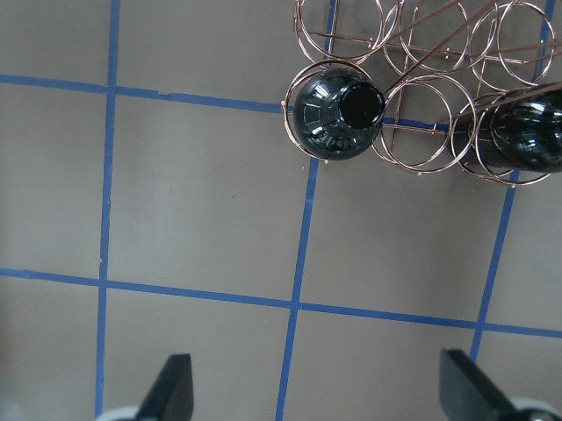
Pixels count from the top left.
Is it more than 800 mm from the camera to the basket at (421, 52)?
no
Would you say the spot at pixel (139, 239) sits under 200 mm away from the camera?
no
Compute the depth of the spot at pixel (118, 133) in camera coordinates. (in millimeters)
Roughly 479 mm.
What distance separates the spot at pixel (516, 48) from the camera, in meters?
Looks like 0.456 m.
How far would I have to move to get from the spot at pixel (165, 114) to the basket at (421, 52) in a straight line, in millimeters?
Close to 302 mm.
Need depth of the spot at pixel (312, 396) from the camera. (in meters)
Estimated at 0.542 m.
